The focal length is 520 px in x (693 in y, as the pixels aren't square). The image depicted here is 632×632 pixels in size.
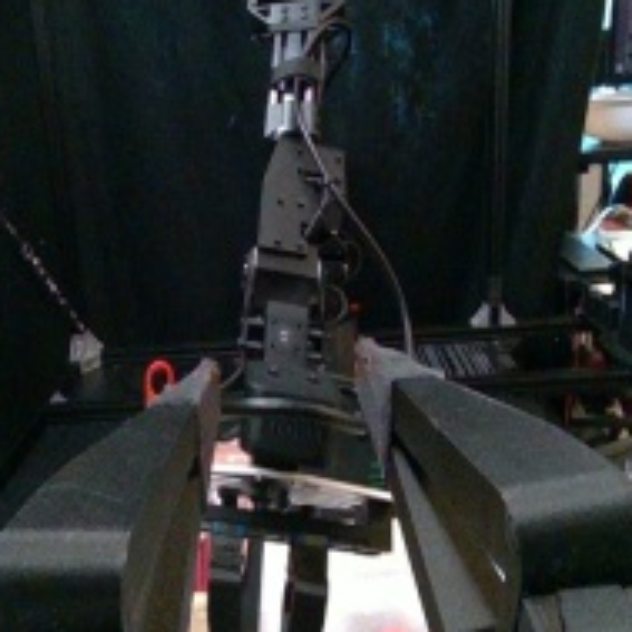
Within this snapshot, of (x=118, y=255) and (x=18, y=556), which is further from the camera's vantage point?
(x=118, y=255)

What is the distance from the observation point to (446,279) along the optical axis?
101.1 cm

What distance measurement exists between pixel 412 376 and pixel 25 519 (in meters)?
0.080

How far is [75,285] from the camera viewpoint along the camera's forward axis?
3.052ft

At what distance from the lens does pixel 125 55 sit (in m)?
0.863

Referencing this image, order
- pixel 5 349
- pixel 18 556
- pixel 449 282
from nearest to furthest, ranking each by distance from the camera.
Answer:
1. pixel 18 556
2. pixel 5 349
3. pixel 449 282

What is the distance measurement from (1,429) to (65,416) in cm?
10.2

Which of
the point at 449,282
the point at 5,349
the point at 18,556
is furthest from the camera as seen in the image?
the point at 449,282

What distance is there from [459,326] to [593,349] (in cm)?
22.2

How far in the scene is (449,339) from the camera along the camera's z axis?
975mm

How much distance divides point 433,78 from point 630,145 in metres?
0.487

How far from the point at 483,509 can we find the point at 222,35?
894 millimetres

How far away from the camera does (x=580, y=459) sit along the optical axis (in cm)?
8.3

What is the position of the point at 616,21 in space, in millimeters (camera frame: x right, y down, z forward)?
(576, -423, 1018)

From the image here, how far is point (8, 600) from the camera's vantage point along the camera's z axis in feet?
0.222

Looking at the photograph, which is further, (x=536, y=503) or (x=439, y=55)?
(x=439, y=55)

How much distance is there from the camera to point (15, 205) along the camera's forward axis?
765mm

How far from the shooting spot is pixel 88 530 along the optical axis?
0.073 meters

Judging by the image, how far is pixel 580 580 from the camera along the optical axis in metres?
0.076

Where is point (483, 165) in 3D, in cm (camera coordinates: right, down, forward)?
(30.2, -20.5, 96.2)

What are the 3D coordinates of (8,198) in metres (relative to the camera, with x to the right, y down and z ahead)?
(-0.465, -0.132, 0.750)

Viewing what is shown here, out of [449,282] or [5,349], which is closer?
[5,349]

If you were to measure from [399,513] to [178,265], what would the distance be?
2.925ft
